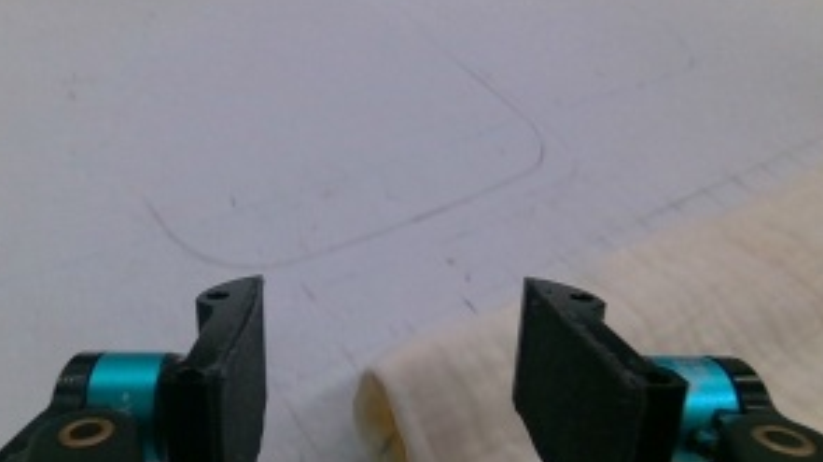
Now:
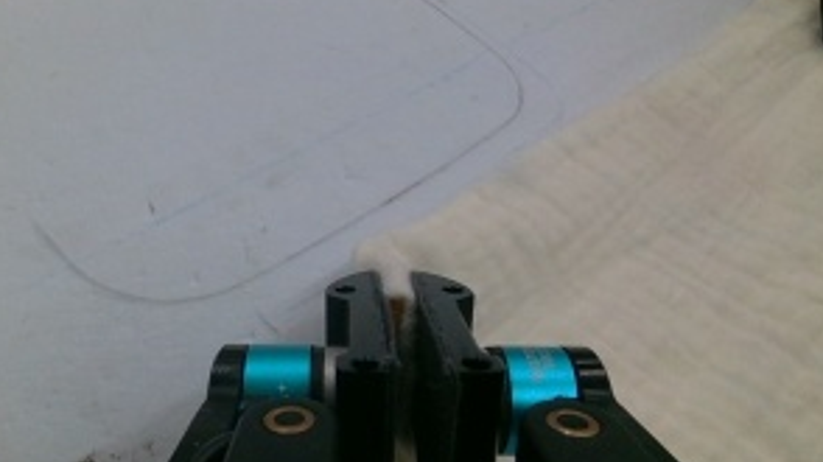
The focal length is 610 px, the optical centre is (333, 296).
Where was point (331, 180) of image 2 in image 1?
[373, 198]
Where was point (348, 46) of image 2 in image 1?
[403, 103]
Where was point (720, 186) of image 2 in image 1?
[707, 241]
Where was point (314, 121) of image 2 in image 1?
[367, 155]
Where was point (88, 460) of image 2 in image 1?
hidden
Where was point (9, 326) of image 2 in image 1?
[120, 266]
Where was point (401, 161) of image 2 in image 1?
[432, 191]
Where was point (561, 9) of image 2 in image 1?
[591, 91]
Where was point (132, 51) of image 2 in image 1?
[234, 91]
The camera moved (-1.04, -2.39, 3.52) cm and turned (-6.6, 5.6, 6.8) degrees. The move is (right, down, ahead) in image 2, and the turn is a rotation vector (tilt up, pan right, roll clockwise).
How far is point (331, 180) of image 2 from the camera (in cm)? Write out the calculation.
Match in image 1: (373, 198)
Lens distortion: small
With the camera's turn undone = (373, 198) rotated by (6.6, -5.6, -6.8) degrees = (297, 124)
Parallax in y = 124 − 180 = -56 px
Pixels from centre = 124 − 296 = -172 px
Depth = (focal length × move down − pixels from centre × move ahead) ÷ parallax = (610 × (-2.39) − (-172) × 3.52) ÷ (-56) = (-1457.9 − (-605.44)) ÷ (-56) = -852.46 ÷ (-56) = 15.2 cm
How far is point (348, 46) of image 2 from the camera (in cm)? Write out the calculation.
Match in image 1: (403, 103)
Lens distortion: small
With the camera's turn undone = (403, 103) rotated by (6.6, -5.6, -6.8) degrees = (316, 20)
Parallax in x = 316 − 348 = -32 px
Pixels from centre = 316 − 333 = -17 px
Depth = (focal length × move right − pixels from centre × move ahead) ÷ parallax = (610 × (-1.04) − (-17) × 3.52) ÷ (-32) = (-634.4 − (-59.84)) ÷ (-32) = -574.56 ÷ (-32) = 18.0 cm
